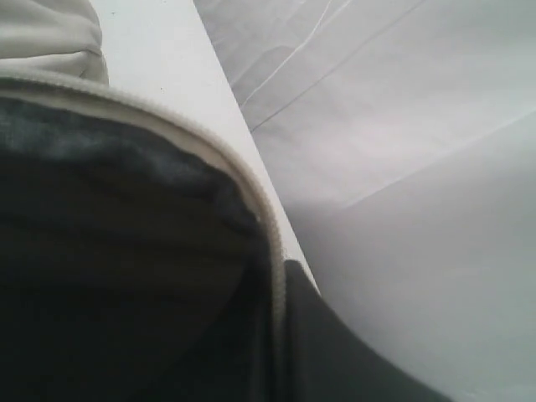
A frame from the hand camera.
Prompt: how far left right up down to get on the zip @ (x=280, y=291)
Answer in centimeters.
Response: 0.1 cm to the right; 1.5 cm up

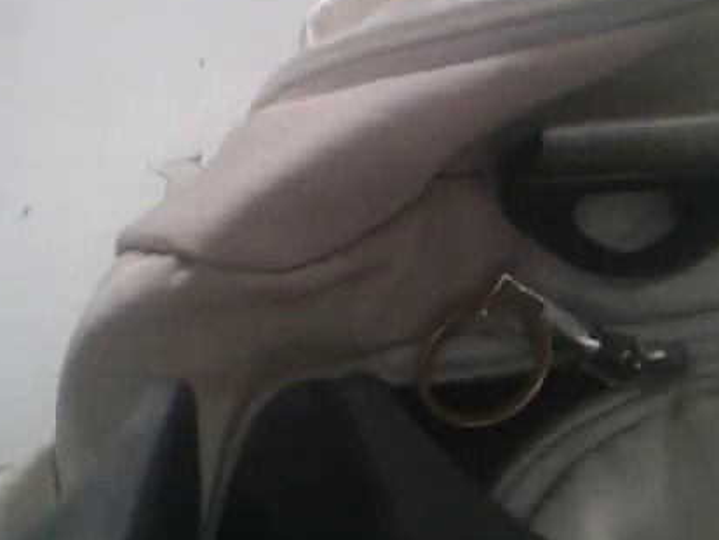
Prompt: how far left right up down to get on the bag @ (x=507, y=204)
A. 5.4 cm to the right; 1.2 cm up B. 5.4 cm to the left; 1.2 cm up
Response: A

